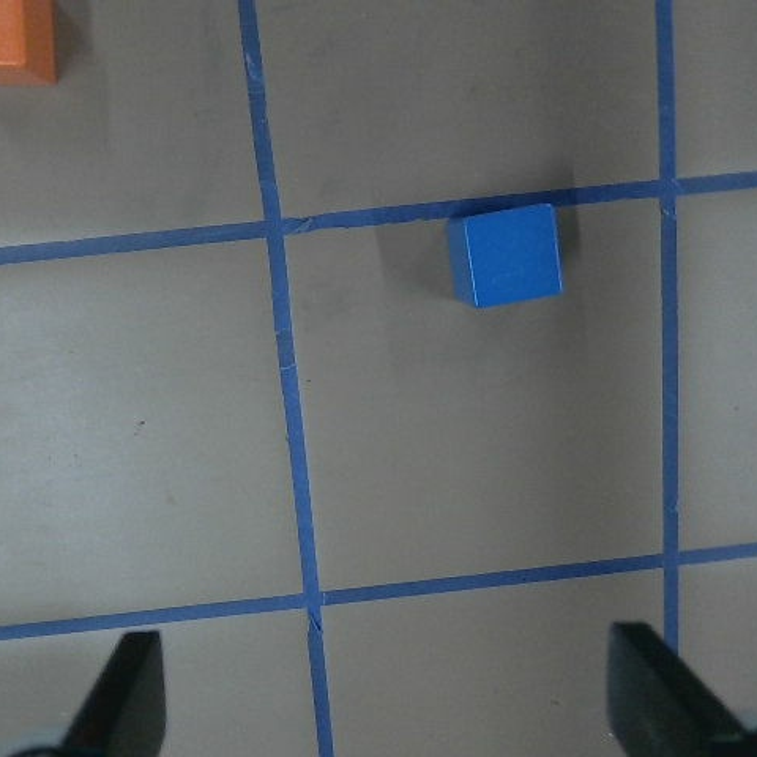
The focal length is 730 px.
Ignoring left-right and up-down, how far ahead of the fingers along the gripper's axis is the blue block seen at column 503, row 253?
Roughly 24 centimetres ahead of the tips.
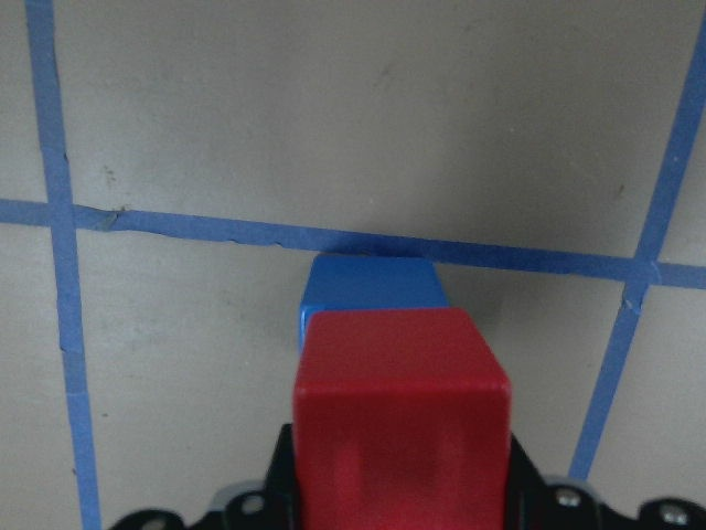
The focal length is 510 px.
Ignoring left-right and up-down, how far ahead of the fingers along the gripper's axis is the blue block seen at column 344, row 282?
Roughly 3 centimetres ahead of the tips.
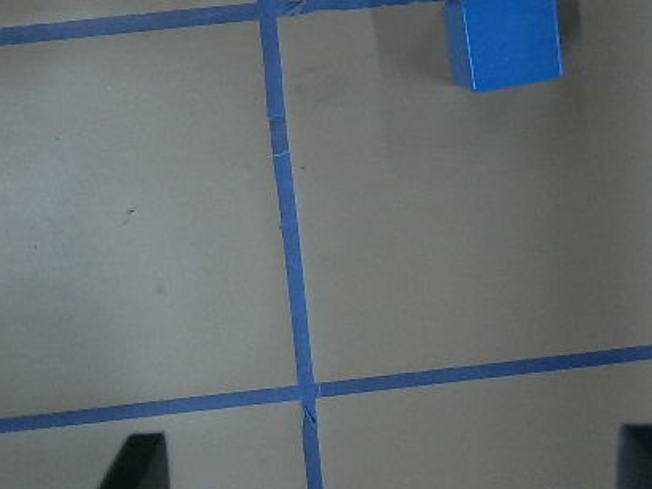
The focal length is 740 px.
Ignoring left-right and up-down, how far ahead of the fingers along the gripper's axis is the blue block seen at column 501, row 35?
Roughly 24 centimetres ahead of the tips.
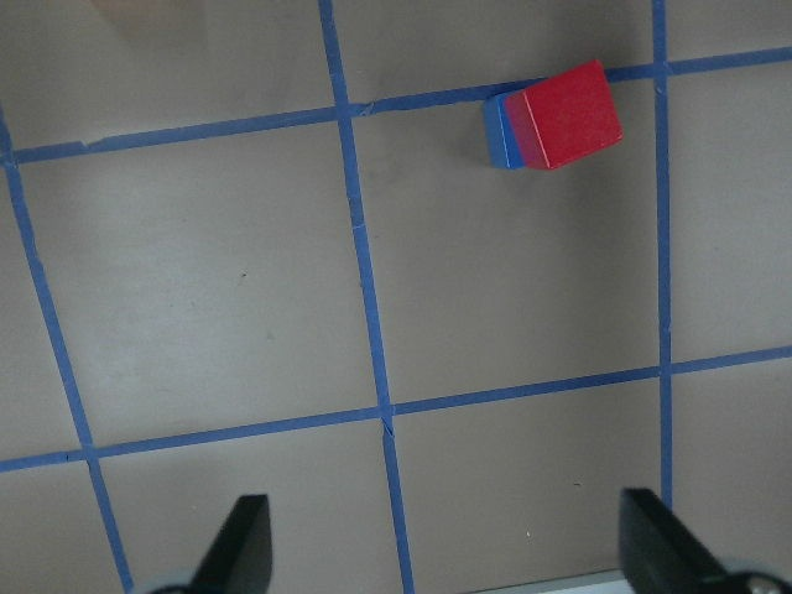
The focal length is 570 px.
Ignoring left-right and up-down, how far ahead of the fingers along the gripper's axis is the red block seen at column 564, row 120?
Roughly 19 centimetres ahead of the tips.
